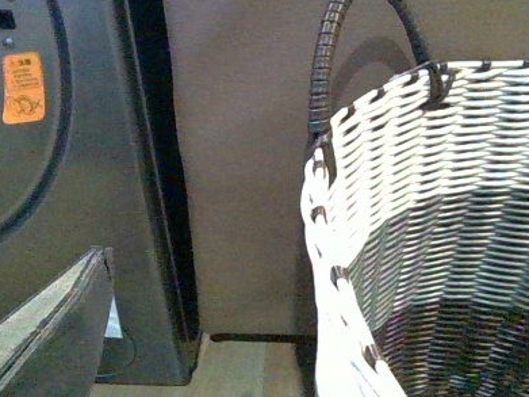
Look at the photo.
<question>how far ahead along the gripper direction is the wicker basket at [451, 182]</question>
<answer>Roughly 30.3 cm.</answer>
<question>How far apart sideways are the gripper tips and the wicker basket, and in what direction?</question>
<answer>Right: 14.1 cm.</answer>
